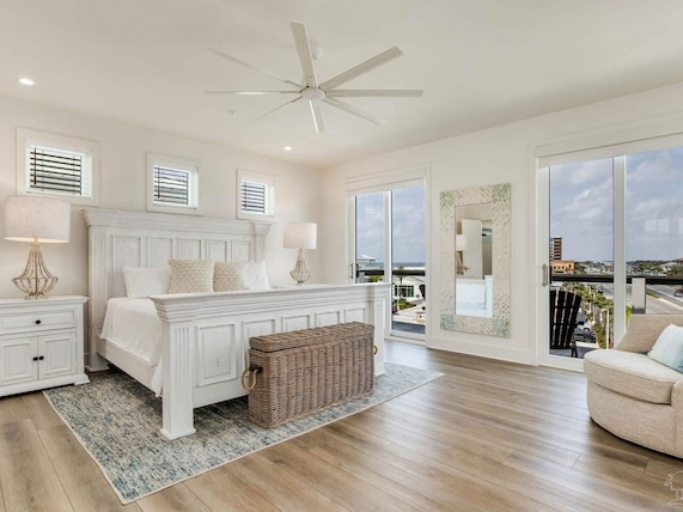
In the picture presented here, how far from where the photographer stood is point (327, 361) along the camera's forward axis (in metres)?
2.93

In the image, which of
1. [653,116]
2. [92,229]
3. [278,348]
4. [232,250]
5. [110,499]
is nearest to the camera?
[110,499]

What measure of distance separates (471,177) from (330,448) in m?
3.55

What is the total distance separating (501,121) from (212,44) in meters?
3.06

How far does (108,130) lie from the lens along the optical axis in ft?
14.3

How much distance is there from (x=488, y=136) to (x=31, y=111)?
4767mm

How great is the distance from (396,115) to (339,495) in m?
3.49

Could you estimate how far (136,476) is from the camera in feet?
6.69

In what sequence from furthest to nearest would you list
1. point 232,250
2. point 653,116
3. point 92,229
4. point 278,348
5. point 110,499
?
point 232,250 → point 92,229 → point 653,116 → point 278,348 → point 110,499

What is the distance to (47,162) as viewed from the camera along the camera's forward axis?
159 inches

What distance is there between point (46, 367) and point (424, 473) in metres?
3.32

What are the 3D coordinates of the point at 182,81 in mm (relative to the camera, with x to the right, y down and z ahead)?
(-1343, -1471, 3362)

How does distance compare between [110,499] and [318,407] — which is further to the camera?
[318,407]

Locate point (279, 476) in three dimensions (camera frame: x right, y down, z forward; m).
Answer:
(-0.32, 1.14, 2.04)

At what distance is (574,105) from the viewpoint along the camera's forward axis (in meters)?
3.84

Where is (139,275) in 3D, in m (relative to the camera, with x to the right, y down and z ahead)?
(-2.09, 0.20, 4.12)

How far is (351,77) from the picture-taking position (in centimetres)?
251

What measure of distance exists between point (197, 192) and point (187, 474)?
3737 millimetres

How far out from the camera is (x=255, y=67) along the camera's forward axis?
2.51 m

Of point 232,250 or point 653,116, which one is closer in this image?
point 653,116

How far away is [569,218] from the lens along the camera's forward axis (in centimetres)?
404

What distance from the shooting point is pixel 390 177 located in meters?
5.57

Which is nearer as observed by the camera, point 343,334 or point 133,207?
point 343,334
